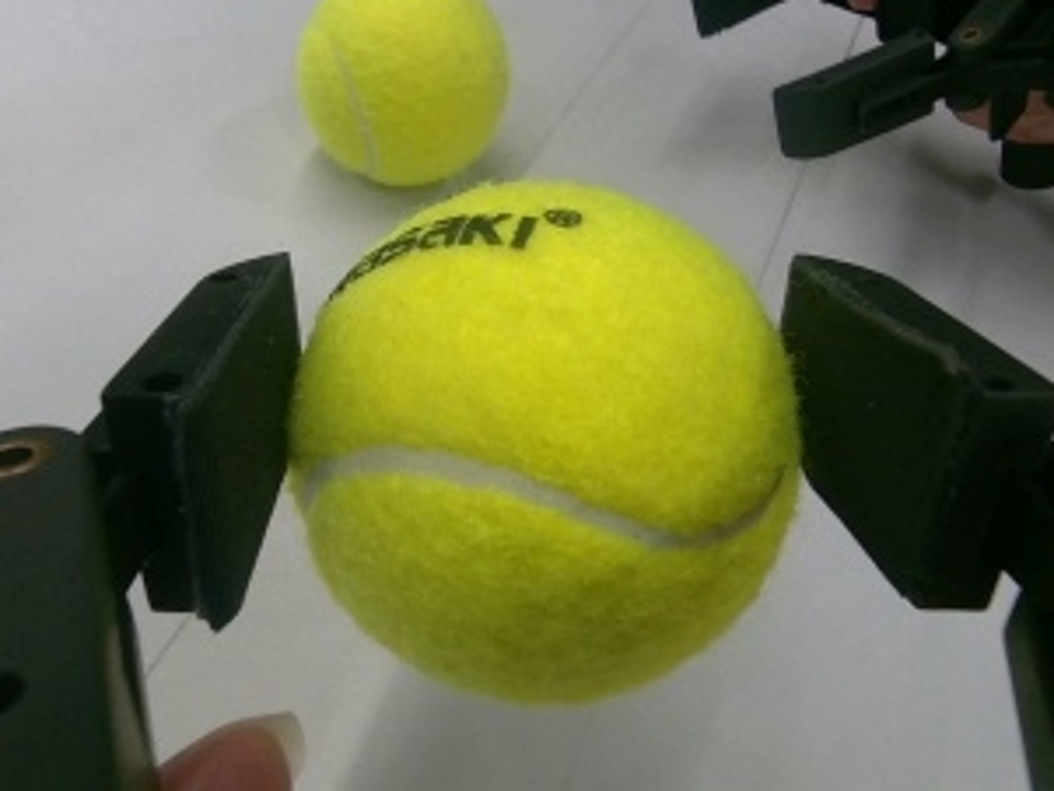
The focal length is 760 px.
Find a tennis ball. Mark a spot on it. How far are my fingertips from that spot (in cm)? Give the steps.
Where the fingertips would meet: at (523, 341), depth ≈ 10.8 cm
Tennis ball: at (544, 432), depth ≈ 7.7 cm
Forward = object depth − fingertip depth = 7.7 − 10.8 = -3.1 cm
Right of the fingertips ≈ 0.1 cm
Down from the fingertips ≈ 1.0 cm
Distance = √(forward² + right² + down²) = √((-3.1)² + 0.1² + 1.0²) = 3.3 cm
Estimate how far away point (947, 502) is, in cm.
7.8
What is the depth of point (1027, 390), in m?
0.073
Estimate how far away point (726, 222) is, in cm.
27.9
